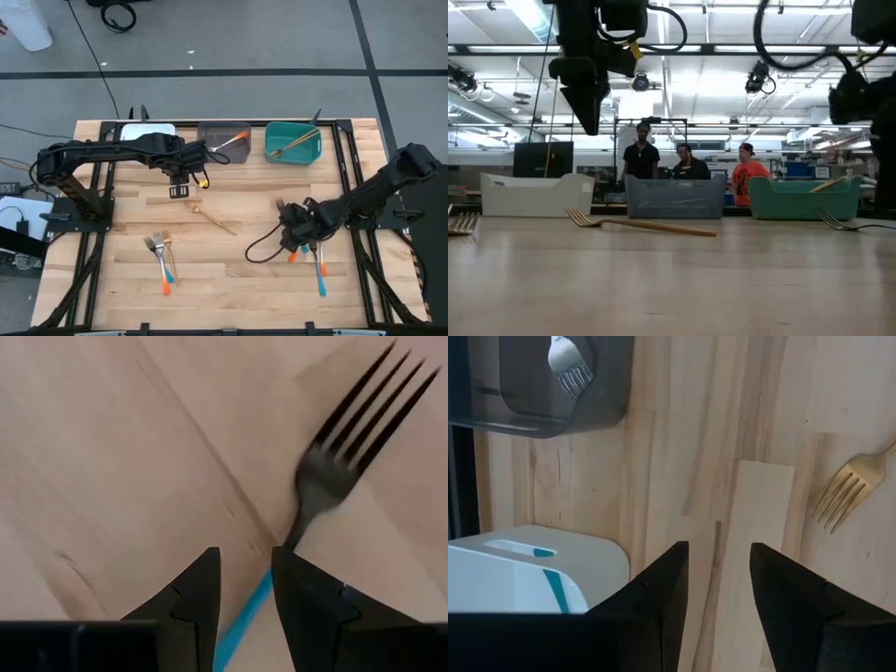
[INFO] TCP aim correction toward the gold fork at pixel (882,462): 11.9 centimeters to the right, then 1.3 centimeters up
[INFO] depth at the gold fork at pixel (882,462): 20.9 centimeters
